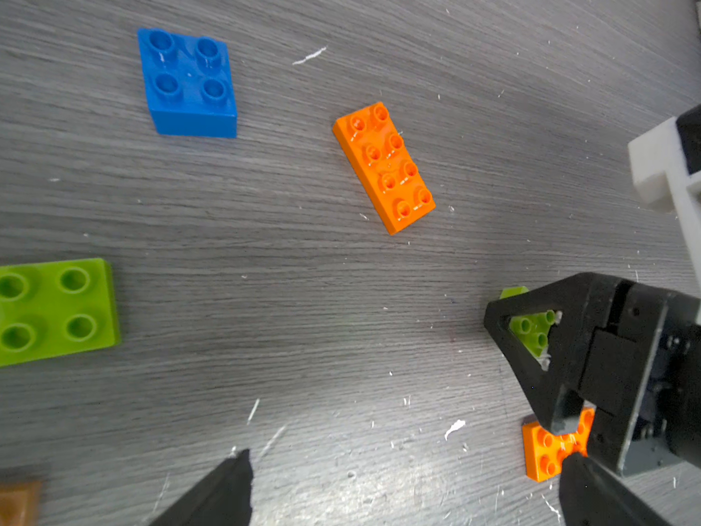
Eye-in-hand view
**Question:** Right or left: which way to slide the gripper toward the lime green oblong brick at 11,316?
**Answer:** left

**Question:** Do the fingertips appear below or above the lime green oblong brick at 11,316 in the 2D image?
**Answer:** below

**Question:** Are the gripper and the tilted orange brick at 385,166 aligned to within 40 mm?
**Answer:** no

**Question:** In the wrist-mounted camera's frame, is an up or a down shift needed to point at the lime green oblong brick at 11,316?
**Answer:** up

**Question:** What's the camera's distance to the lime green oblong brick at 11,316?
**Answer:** 112 mm

